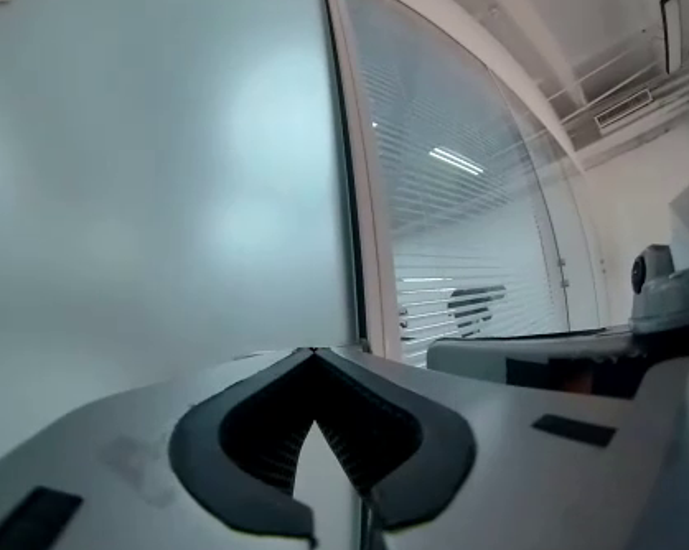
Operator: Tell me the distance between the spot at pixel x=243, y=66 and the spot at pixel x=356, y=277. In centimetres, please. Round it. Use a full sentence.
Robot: The distance separating the spot at pixel x=243, y=66 and the spot at pixel x=356, y=277 is roughly 45 centimeters.
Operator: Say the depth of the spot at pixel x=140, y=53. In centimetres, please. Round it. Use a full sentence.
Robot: Looking through the camera, the spot at pixel x=140, y=53 is about 23 centimeters away.
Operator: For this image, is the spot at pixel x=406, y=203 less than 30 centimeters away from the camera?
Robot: No
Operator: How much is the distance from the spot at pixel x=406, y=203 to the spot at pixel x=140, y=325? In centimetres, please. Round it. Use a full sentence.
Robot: The distance of the spot at pixel x=406, y=203 from the spot at pixel x=140, y=325 is about 51 centimeters.
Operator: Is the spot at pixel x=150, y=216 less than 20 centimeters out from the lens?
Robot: No
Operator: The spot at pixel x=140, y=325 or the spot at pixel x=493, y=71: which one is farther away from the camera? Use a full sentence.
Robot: Given the spot at pixel x=140, y=325 and the spot at pixel x=493, y=71, the farther one from the lens is the spot at pixel x=493, y=71.
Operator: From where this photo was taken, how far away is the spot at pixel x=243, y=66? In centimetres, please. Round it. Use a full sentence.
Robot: The depth of the spot at pixel x=243, y=66 is 34 centimeters.
